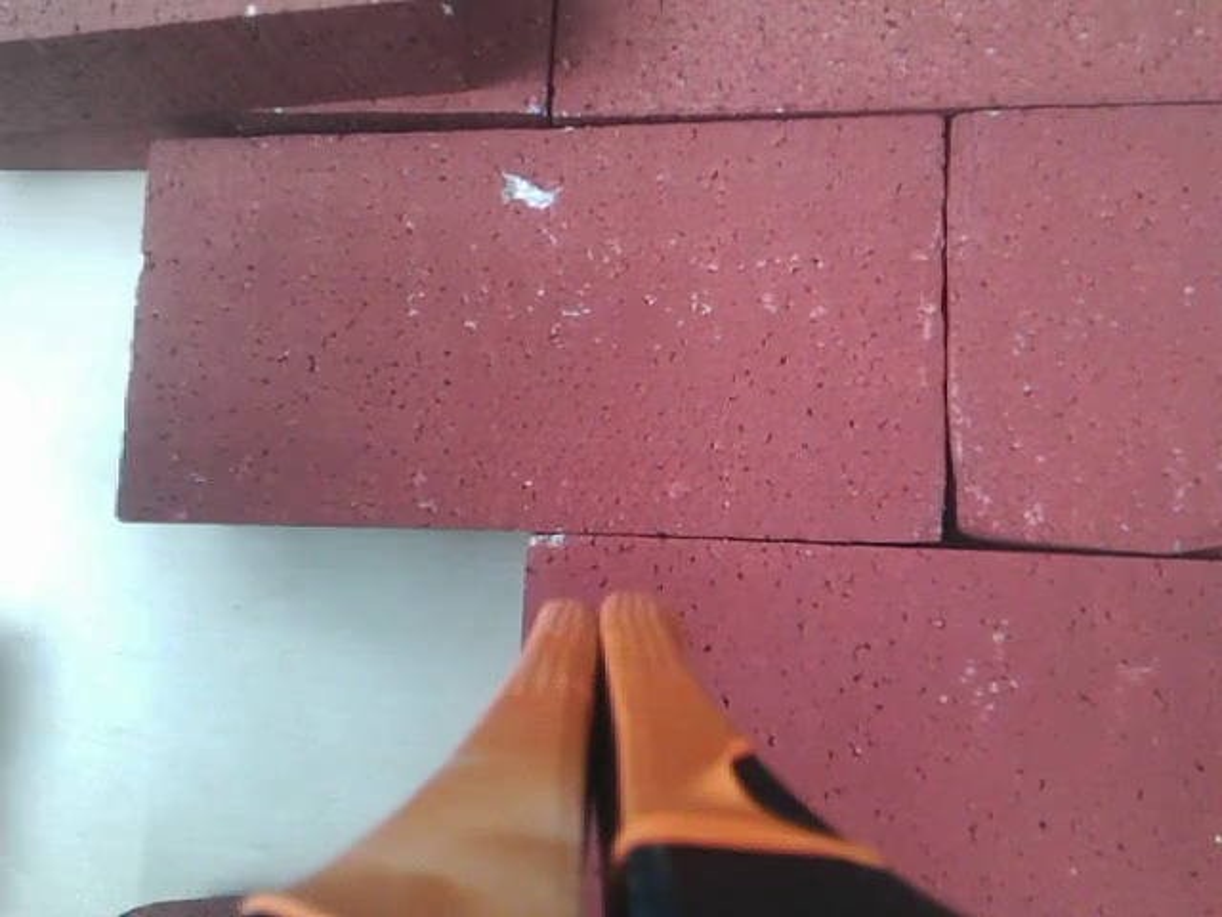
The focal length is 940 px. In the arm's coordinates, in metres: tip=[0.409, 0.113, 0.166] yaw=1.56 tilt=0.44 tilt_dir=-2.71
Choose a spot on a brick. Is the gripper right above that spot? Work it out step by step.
Brick: at (1083, 211)
Going straight down, the gripper lands at: (697, 558)
Offset right in the picture ≈ 0.099 m
Offset up in the picture ≈ 0.094 m
Picture right, in the arm's axes = (cos(yaw), sin(yaw)) = (cos(1.56), sin(1.56)) = (0.011, 1.000)
Picture up, in the arm's axes = (-sin(yaw), cos(yaw)) = (-1.000, 0.011)
Move = offset right × picture right + offset up × picture up = 0.099 × (0.011, 1.000) + 0.094 × (-1.000, 0.011) = (-0.093, 0.100) m
Goal = tip + move = (0.409, 0.113) + (-0.093, 0.100) = (0.316, 0.213) m
Length of the move = √((-0.093)² + 0.100²) = 0.137 m
Lined up (within 0.02 m)? 0.137 ≥ 0.02, so no
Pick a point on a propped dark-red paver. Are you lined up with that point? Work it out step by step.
Propped dark-red paver: at (1003, 717)
Going straight down, the gripper lands at: (697, 558)
Offset right in the picture ≈ 0.077 m
Offset up in the picture ≈ -0.037 m
Picture right, in the arm's axes = (cos(yaw), sin(yaw)) = (cos(1.56), sin(1.56)) = (0.011, 1.000)
Picture up, in the arm's axes = (-sin(yaw), cos(yaw)) = (-1.000, 0.011)
Move = offset right × picture right + offset up × picture up = 0.077 × (0.011, 1.000) + (-0.037) × (-1.000, 0.011) = (0.038, 0.077) m
Goal = tip + move = (0.409, 0.113) + (0.038, 0.077) = (0.447, 0.190) m
Length of the move = √(0.038² + 0.077²) = 0.086 m
Lined up (within 0.02 m)? 0.086 ≥ 0.02, so no
